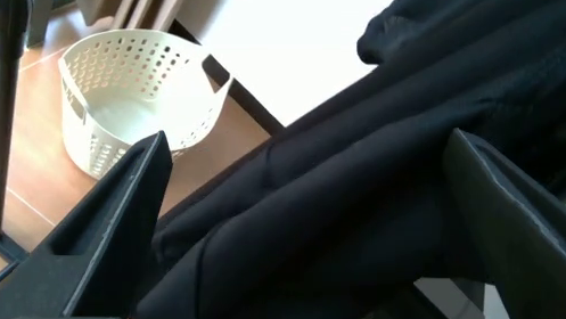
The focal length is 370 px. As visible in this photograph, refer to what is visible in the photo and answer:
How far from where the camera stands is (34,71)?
1.120 metres

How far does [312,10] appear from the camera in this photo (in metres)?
1.180

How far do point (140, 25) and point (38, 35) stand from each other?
1.013 feet

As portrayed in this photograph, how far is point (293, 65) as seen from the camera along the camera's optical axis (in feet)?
4.345

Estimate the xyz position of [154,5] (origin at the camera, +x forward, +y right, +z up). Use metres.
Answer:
(1.199, -0.422, 0.508)

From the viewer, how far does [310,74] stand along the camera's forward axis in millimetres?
1317

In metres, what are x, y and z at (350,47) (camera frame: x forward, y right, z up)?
(1.190, 0.218, 0.365)

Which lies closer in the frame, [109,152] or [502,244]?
[502,244]

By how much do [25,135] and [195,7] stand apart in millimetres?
712

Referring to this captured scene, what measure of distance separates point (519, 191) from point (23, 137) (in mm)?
1209

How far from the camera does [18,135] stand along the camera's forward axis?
39.86 inches

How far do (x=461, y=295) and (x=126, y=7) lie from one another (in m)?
1.227

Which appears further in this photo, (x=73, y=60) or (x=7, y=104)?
(x=73, y=60)

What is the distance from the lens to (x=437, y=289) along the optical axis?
1.384 ft

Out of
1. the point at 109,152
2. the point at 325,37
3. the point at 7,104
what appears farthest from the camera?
the point at 325,37

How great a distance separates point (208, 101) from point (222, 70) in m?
0.397

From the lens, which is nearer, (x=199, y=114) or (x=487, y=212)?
(x=487, y=212)

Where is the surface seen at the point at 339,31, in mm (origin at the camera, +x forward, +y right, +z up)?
(1182, 183, 414)

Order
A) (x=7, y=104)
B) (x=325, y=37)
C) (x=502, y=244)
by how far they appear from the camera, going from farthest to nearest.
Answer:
(x=325, y=37) > (x=7, y=104) > (x=502, y=244)

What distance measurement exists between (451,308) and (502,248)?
1.157ft

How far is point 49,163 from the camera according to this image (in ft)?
3.367

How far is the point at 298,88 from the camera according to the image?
4.509ft

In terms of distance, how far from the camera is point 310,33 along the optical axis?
1228 mm
